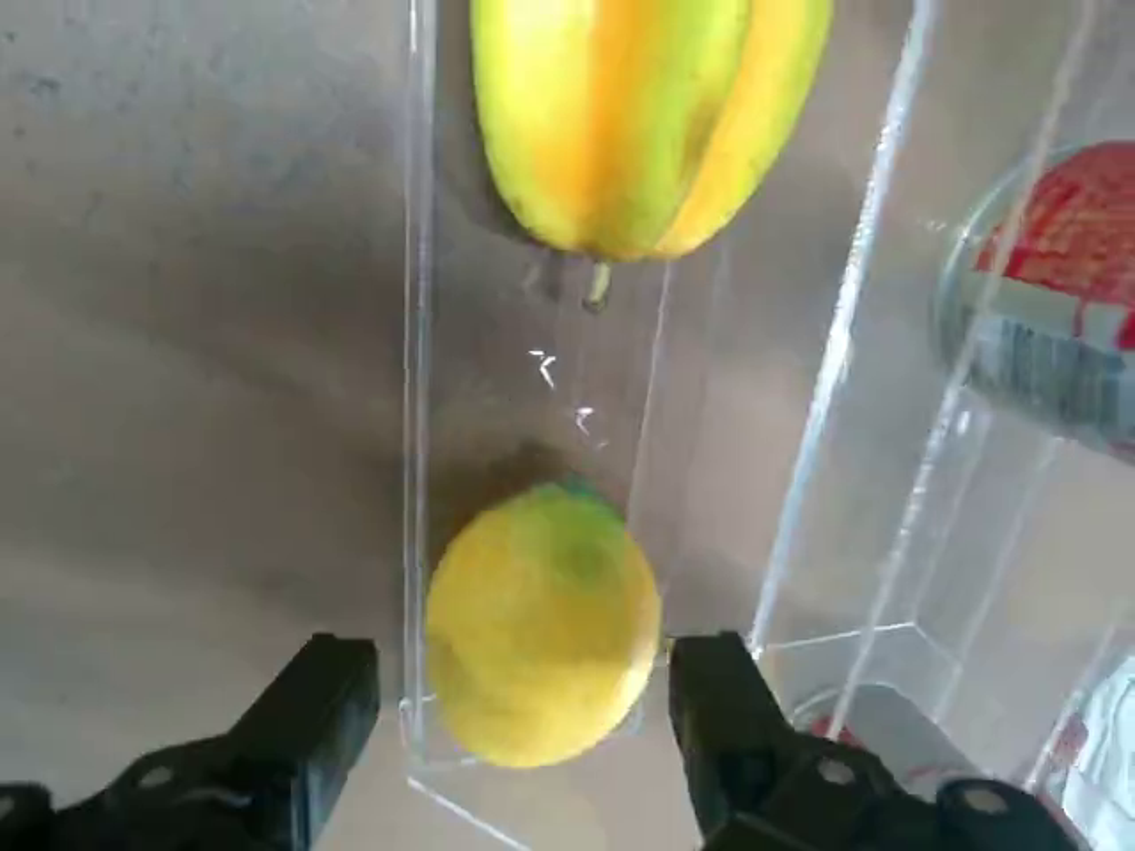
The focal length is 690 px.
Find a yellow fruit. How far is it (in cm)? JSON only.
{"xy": [541, 624], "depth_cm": 15.8}
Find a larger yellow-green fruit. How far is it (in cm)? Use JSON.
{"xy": [648, 107], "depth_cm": 11.8}
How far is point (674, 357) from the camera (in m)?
0.212
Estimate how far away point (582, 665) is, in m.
0.162
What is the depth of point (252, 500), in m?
0.188
